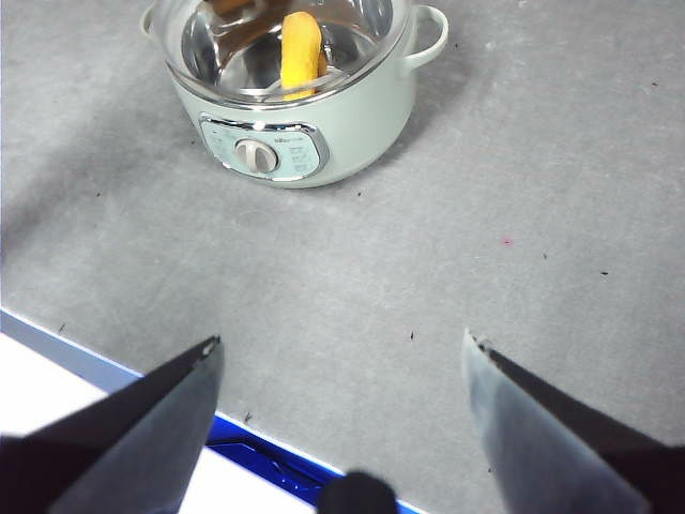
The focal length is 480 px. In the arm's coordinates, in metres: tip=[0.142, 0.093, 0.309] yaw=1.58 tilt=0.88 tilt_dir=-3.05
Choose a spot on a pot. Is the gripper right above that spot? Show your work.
Pot: at (353, 107)
Spot straight below the gripper: (384, 464)
Offset right in the picture ~ -0.015 m
Offset up in the picture ~ 0.275 m
Picture right, in the arm's axes = (cos(yaw), sin(yaw)) = (cos(1.58), sin(1.58)) = (-0.009, 1.000)
Picture up, in the arm's axes = (-sin(yaw), cos(yaw)) = (-1.000, -0.009)
Move = offset right * picture right + offset up * picture up = -0.015 * (-0.009, 1.000) + 0.275 * (-1.000, -0.009) = (-0.275, -0.017) m
Goal = tip + move = (0.142, 0.093) + (-0.275, -0.017) = (-0.133, 0.076) m
Length of the move = sqrt((-0.275)**2 + (-0.017)**2) = 0.276 m
Lined up (within 0.02 m)? 0.276 >= 0.02, so no
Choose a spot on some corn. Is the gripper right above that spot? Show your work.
Corn: at (302, 51)
Spot straight below the gripper: (384, 464)
Offset right in the picture ~ -0.070 m
Offset up in the picture ~ 0.381 m
Picture right, in the arm's axes = (cos(yaw), sin(yaw)) = (cos(1.58), sin(1.58)) = (-0.009, 1.000)
Picture up, in the arm's axes = (-sin(yaw), cos(yaw)) = (-1.000, -0.009)
Move = offset right * picture right + offset up * picture up = -0.070 * (-0.009, 1.000) + 0.381 * (-1.000, -0.009) = (-0.380, -0.073) m
Goal = tip + move = (0.142, 0.093) + (-0.380, -0.073) = (-0.238, 0.020) m
Length of the move = sqrt((-0.380)**2 + (-0.073)**2) = 0.387 m
Lined up (within 0.02 m)? 0.387 >= 0.02, so no
